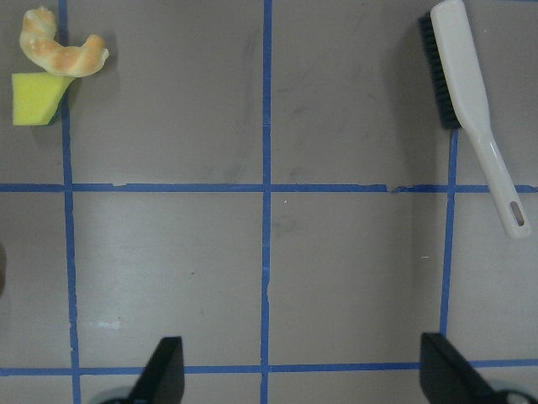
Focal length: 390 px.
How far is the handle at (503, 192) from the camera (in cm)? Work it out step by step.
Actual span ≈ 12.1 cm
Edge pixels: (481, 134), (521, 238)
Apparent span = √((521 - 481)² + (238 - 134)²) = 111 px
Depth = focal length × actual span / apparent span = 390 × 12.1 / 111 = 42.5 cm
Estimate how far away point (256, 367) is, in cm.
51.3
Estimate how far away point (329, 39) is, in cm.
47.1
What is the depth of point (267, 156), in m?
0.48
